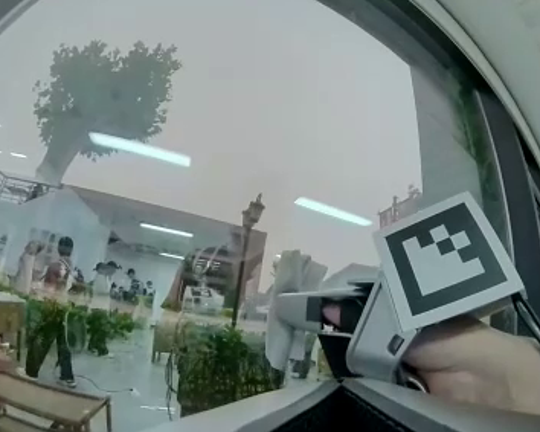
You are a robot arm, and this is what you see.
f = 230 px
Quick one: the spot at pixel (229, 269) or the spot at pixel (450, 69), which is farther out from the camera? The spot at pixel (450, 69) is further away.
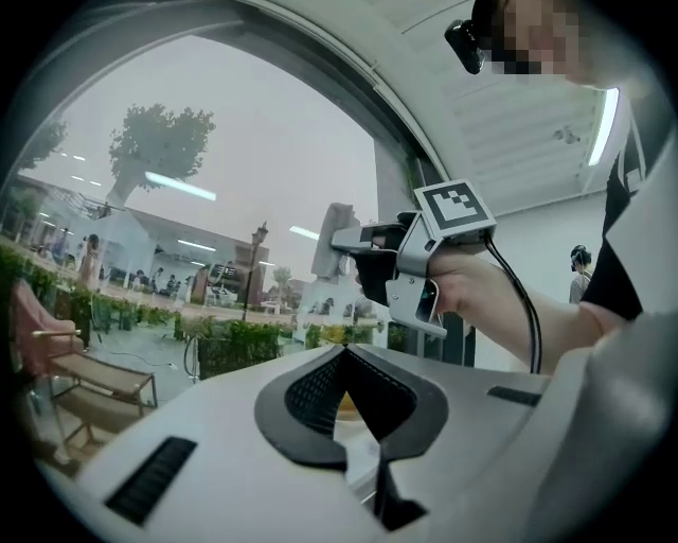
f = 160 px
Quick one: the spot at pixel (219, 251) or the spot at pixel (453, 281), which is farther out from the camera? The spot at pixel (219, 251) is further away.
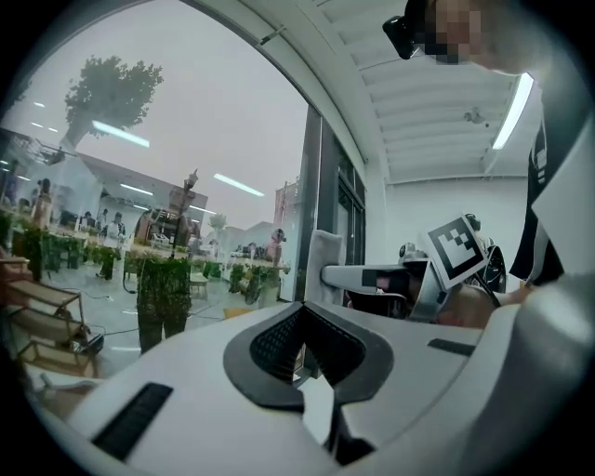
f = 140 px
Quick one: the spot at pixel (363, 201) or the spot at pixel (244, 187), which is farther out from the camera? The spot at pixel (363, 201) is further away.
